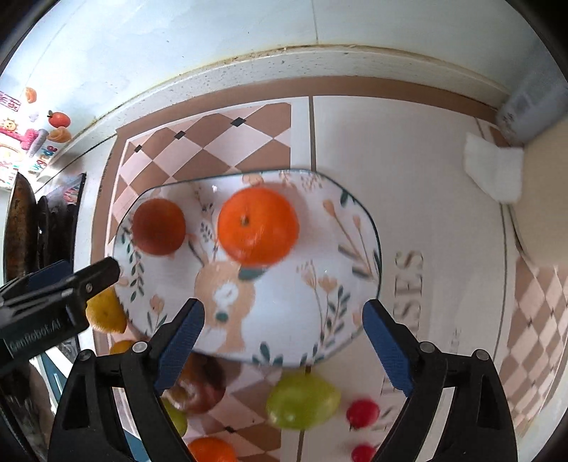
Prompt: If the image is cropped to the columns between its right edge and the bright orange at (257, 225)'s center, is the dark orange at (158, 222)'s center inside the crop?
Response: no

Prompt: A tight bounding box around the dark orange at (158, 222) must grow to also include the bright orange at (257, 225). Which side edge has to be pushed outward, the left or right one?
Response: right

